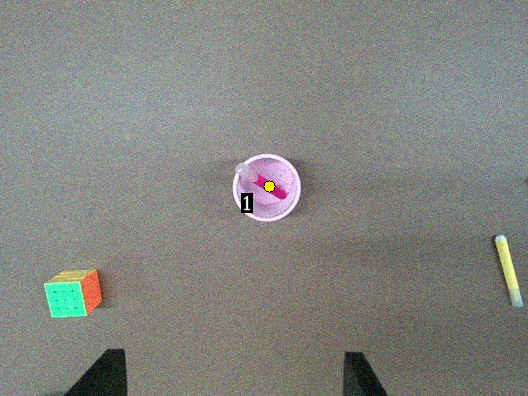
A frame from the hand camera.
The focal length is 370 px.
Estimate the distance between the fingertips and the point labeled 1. 0.391 m
